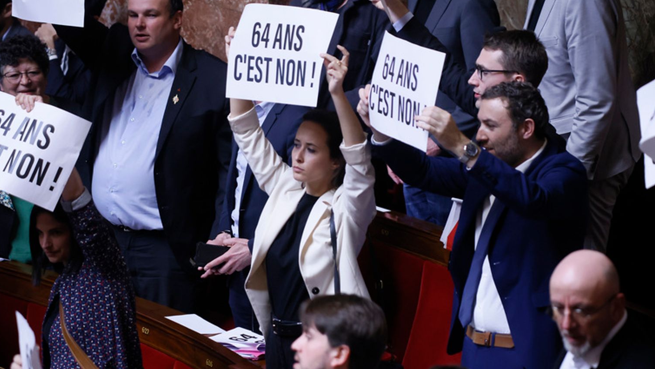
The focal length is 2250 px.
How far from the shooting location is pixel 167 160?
9.97m

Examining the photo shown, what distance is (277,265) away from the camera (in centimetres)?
828

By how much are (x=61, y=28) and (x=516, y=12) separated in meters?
3.24

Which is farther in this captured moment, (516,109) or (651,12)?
(651,12)

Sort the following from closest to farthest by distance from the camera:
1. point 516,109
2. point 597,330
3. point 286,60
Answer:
point 597,330, point 516,109, point 286,60

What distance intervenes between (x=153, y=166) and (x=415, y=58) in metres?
3.07

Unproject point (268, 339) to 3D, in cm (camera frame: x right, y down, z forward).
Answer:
(-22, 56, 821)

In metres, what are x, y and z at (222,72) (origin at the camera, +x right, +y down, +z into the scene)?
(-0.48, -0.51, 10.24)

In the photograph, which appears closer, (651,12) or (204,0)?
(651,12)

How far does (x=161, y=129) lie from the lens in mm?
10002

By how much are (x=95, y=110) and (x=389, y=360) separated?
2.76 meters

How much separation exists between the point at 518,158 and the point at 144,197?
10.9ft

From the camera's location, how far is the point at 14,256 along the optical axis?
1059 centimetres

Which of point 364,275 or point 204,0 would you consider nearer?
point 364,275

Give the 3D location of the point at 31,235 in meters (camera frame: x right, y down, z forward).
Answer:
(-1.04, 0.18, 7.89)

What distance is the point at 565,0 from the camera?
27.4ft

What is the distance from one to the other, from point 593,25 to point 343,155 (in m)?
1.09

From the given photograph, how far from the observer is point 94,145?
33.9 feet

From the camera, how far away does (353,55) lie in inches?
381

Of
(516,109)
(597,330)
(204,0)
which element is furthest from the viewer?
(204,0)

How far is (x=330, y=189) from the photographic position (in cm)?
834

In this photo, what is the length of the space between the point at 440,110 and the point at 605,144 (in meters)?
1.83

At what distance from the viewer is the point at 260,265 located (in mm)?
8392
